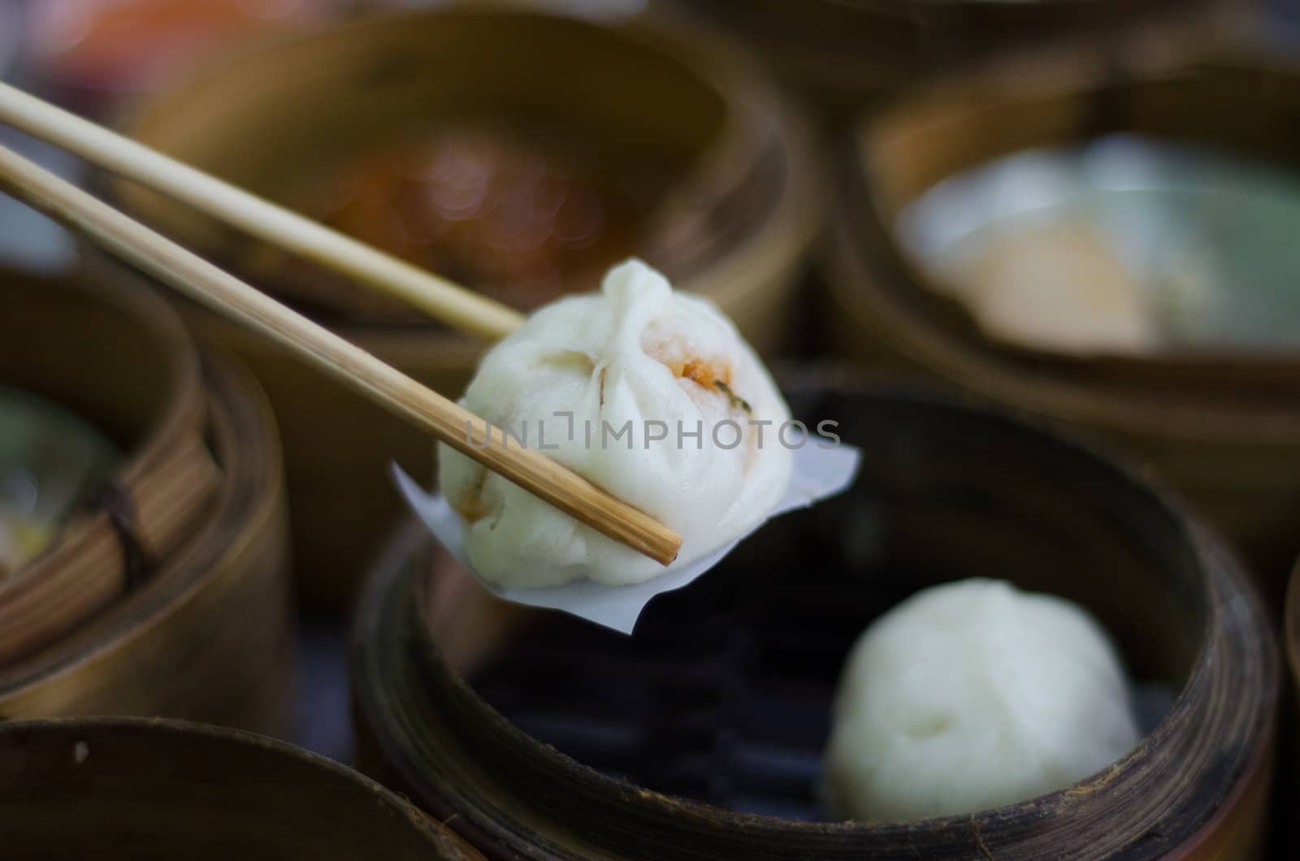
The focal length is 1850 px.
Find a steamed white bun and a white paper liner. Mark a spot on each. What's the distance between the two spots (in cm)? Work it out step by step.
Steamed white bun: at (610, 395), depth ≈ 25.7 cm
White paper liner: at (634, 597), depth ≈ 26.2 cm
Gap across the image ≈ 2.9 cm
Depth gap = 26.2 − 25.7 = 0.5 cm
Straight-line distance = √(gap across the image² + depth gap²) = √(2.9² + 0.5²) = 2.9 cm
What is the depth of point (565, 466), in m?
0.26
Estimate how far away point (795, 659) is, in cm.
35.0
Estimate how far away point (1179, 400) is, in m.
0.35
